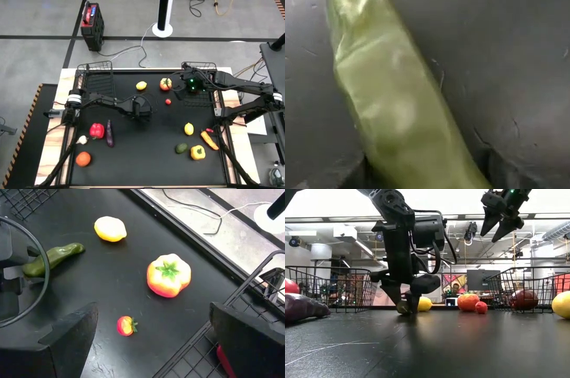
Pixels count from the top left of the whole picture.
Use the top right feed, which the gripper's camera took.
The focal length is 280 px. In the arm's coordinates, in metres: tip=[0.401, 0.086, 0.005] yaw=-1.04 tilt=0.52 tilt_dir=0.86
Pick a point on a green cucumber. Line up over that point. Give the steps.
Green cucumber: pixel (402, 124)
Where the gripper would land: (430, 158)
Error right in the picture ≈ -0.007 m
Error up in the picture ≈ 0.011 m
Picture right, in the arm's axes = (cos(yaw), sin(yaw)) = (cos(-1.04), sin(-1.04)) = (0.506, -0.862)
Picture up, in the arm's axes = (-sin(yaw), cos(yaw)) = (0.862, 0.506)
Move = error right × picture right + error up × picture up = -0.007 × (0.506, -0.862) + 0.011 × (0.862, 0.506) = (0.006, 0.012) m
Target = tip + move = (0.401, 0.086) + (0.006, 0.012) = (0.407, 0.098) m
Length of the move = √(0.006² + 0.012²) = 0.013 m
Already lined up (within 0.02 m)? 0.013 < 0.02, so yes
